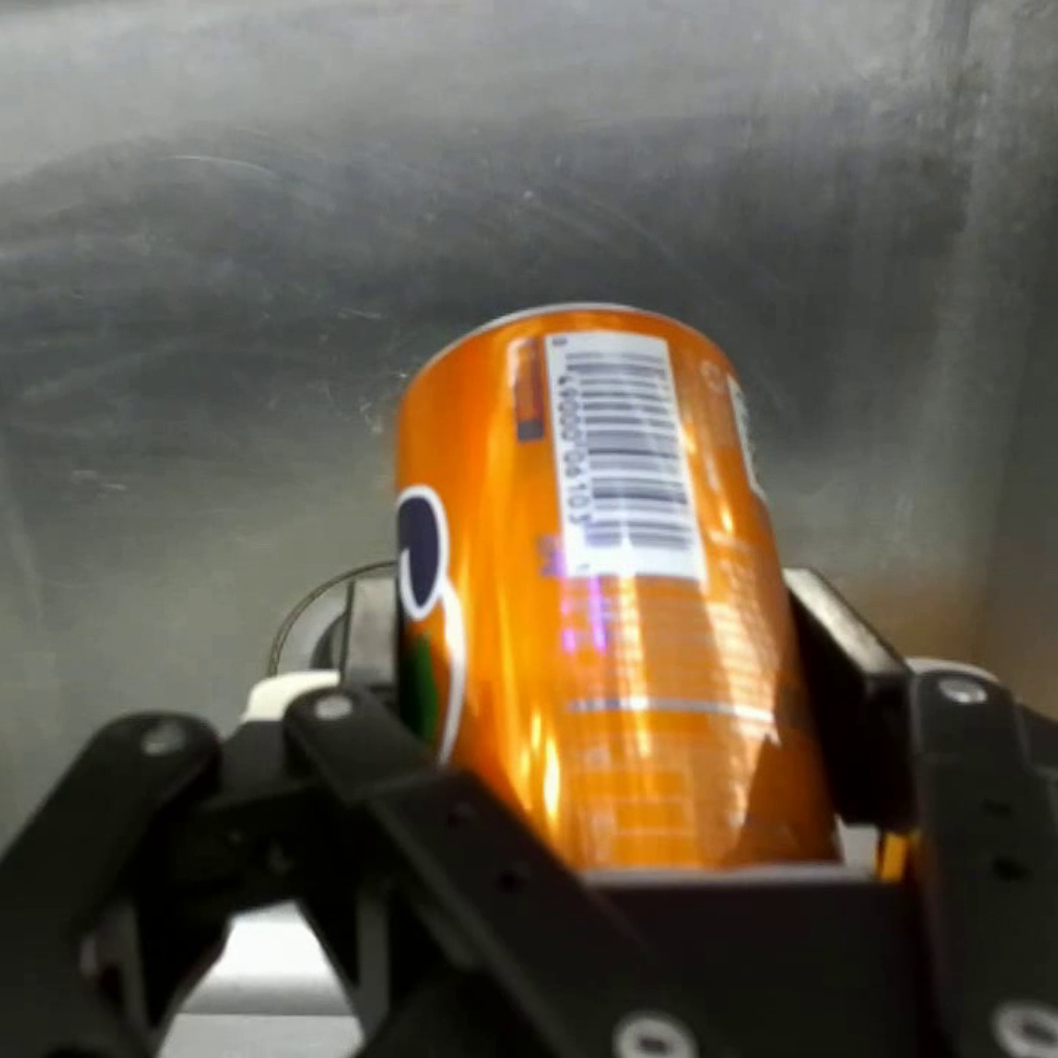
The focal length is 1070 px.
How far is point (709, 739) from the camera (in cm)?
12.7
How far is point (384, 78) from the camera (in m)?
0.287
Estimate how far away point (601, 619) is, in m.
0.134
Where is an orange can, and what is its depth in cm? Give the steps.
Location: (612, 588)
Edge pixels: (400, 647), (778, 563)
Span in pixels = √((778 - 400)² + (647 - 563)²) = 387 px
True span ≈ 5.3 cm
Distance from the camera = focal length × true span / span in pixels = 1070 × 5.3 / 387 = 14.7 cm
